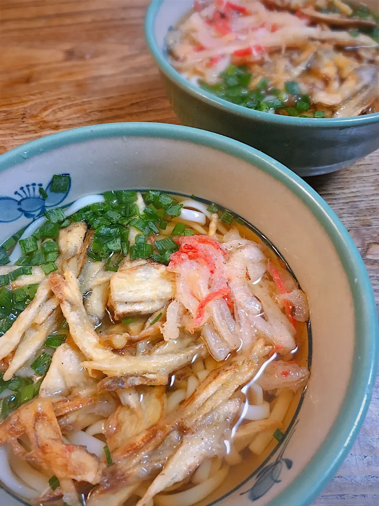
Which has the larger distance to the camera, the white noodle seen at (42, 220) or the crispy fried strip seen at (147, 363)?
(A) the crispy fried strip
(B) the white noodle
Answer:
B
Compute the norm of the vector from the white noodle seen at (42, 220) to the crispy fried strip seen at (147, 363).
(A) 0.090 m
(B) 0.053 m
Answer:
A
